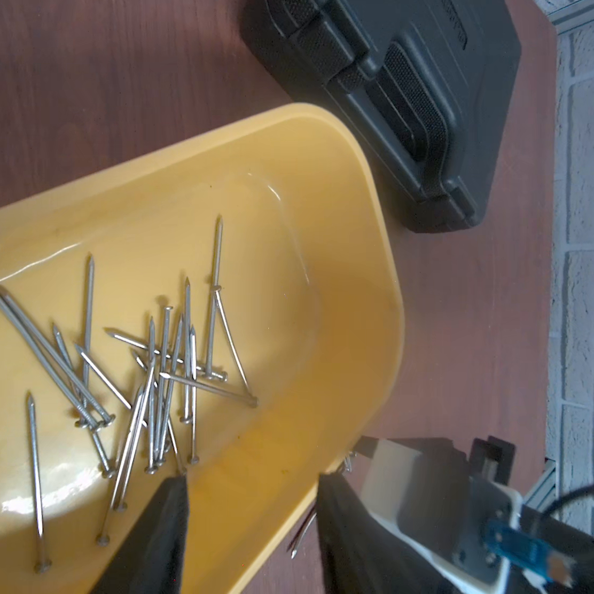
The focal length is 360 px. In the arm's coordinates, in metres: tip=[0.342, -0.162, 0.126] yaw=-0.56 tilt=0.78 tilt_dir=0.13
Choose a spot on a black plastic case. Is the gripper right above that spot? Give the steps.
Black plastic case: pixel (382, 36)
Going straight down, the gripper lands at: (123, 388)
Offset right in the image ≈ 0.122 m
Offset up in the image ≈ 0.178 m
Image right, in the arm's axes = (cos(yaw), sin(yaw)) = (cos(-0.56), sin(-0.56)) = (0.847, -0.531)
Image up, in the arm's axes = (-sin(yaw), cos(yaw)) = (0.531, 0.847)
Move = offset right × image right + offset up × image up = 0.122 × (0.847, -0.531) + 0.178 × (0.531, 0.847) = (0.198, 0.086) m
New position = tip + move = (0.342, -0.162) + (0.198, 0.086) = (0.540, -0.076) m
Distance to move = √(0.198² + 0.086²) = 0.216 m
Lined up (within 0.02 m)? 0.216 ≥ 0.02, so no
